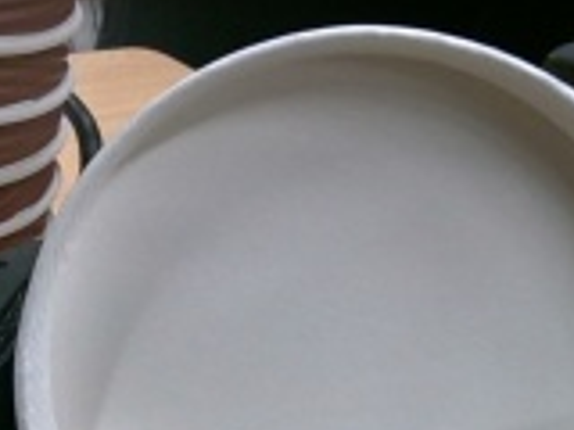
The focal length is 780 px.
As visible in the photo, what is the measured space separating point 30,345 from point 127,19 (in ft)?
5.374

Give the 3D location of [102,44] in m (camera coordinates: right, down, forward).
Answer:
(-0.401, -0.365, 1.703)

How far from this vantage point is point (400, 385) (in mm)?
88

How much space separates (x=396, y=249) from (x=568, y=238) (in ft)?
0.063

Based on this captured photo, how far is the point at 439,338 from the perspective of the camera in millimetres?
89

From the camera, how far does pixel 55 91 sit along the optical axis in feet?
0.621

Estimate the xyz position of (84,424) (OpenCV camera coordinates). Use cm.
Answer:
(-2.3, 2.3, 8.5)

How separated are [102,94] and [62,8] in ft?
1.367

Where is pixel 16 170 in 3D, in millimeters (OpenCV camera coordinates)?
(-64, -10, 183)

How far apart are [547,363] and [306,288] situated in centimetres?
2.8

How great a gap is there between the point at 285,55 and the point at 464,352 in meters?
0.039

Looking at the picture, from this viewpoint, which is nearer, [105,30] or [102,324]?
[102,324]

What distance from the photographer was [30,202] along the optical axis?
195 millimetres

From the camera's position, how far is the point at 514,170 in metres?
0.090

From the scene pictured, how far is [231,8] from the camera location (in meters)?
1.387

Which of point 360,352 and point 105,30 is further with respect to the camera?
point 105,30

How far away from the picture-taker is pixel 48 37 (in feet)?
0.577

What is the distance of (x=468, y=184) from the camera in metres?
0.090

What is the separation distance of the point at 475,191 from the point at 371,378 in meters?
0.024

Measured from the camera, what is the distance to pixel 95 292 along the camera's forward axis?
8.5 centimetres
